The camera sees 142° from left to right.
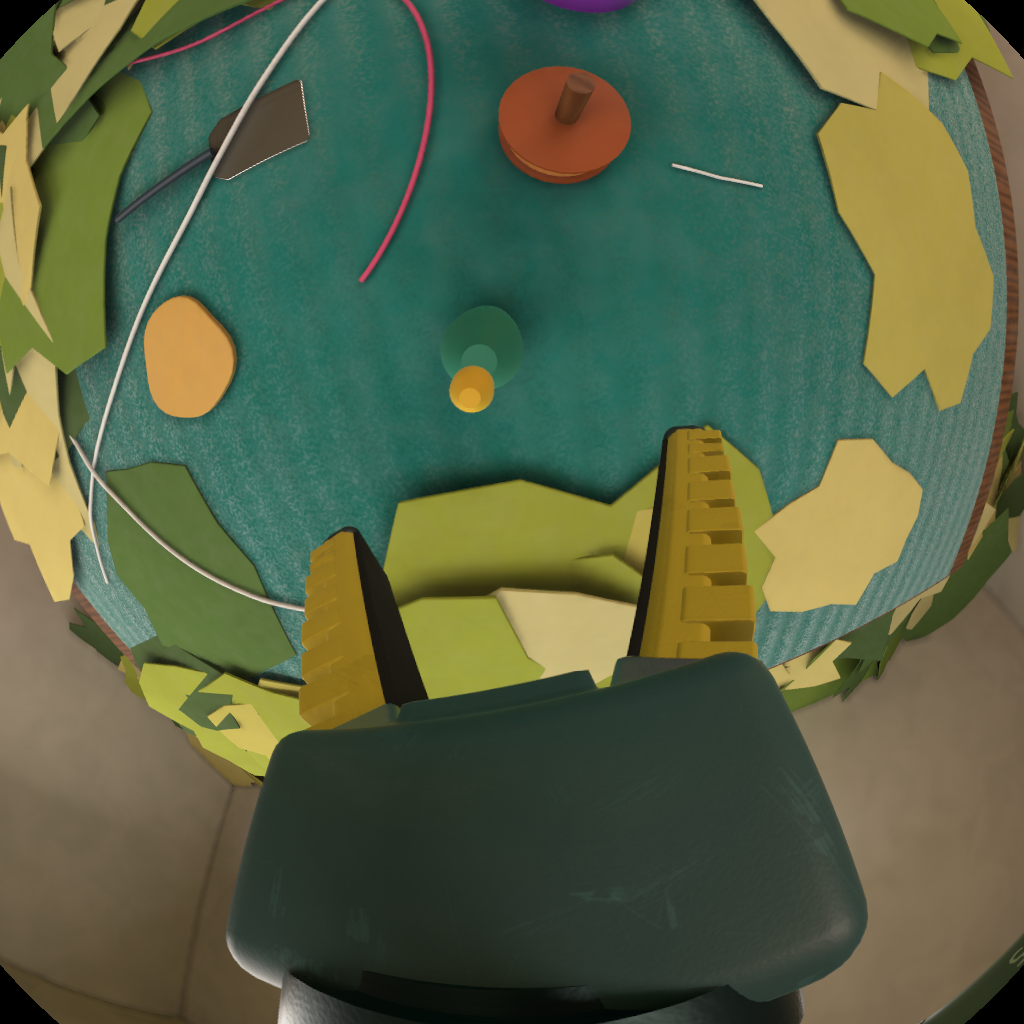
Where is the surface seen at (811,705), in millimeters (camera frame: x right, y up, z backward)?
(1689, -1091, -1713)

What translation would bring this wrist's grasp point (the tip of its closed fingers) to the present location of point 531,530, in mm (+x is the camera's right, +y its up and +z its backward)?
(23, -22, -346)

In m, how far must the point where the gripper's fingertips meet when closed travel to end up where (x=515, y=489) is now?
0.317

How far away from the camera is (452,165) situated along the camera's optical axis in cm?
29.2

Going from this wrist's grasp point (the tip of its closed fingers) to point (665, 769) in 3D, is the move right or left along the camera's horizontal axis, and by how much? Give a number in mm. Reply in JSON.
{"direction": "right", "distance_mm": 16}

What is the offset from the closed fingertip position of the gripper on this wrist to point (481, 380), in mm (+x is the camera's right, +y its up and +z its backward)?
(-15, 62, -47)

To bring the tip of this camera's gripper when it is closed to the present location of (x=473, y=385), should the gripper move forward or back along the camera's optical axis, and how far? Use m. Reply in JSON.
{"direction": "forward", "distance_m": 0.044}

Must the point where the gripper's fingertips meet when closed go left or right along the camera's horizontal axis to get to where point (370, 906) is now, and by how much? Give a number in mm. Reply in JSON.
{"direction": "left", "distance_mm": 16}

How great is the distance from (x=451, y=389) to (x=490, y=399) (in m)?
0.020

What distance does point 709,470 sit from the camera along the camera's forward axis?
0.316 feet

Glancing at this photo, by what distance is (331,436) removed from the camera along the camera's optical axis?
43.8 cm

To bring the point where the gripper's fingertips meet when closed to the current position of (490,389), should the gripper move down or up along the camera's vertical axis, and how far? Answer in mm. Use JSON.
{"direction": "up", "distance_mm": 59}

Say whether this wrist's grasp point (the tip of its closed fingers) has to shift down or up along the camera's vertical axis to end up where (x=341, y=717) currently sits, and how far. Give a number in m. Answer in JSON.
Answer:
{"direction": "down", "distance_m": 0.039}

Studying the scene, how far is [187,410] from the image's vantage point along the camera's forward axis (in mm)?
394

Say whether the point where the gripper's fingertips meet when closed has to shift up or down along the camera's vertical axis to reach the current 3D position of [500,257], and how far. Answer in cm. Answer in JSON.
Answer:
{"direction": "up", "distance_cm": 24.5}

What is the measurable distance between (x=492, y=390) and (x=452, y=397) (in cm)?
2.0

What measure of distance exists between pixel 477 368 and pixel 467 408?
0.075 ft

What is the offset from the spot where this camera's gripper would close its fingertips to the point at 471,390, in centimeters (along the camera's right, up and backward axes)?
(-1.9, 5.6, -4.3)

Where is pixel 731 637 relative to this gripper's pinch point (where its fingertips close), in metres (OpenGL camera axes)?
(0.037, -0.021, 0.079)

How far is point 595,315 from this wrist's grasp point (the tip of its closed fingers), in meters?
0.320
